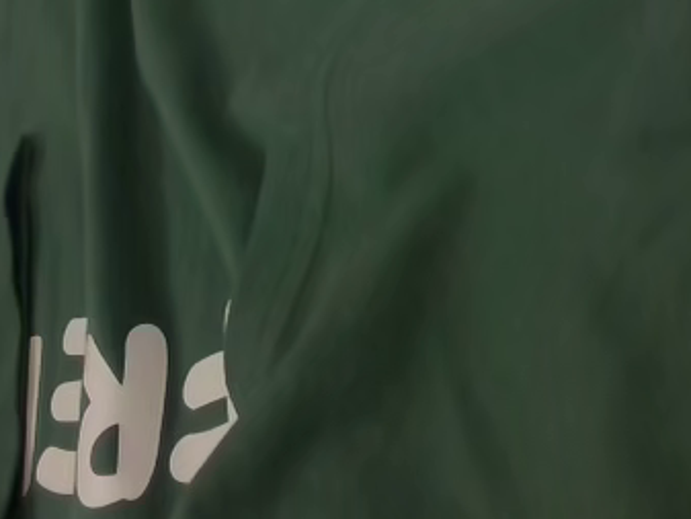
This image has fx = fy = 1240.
Input: Need depth of point (663, 95) from the camera.
Output: Approx. 24.9 cm.
Input: Say the depth of point (673, 167).
Output: Approx. 24.3 cm.
Input: So how far away from us is point (101, 487) in this picture?
Output: Approx. 33.7 cm.
Input: Between point (476, 245) and point (273, 13), which is further from where the shot was taken?
Output: Point (273, 13).
Input: how far point (476, 245) from point (673, 167)
Output: Approx. 4.6 cm.
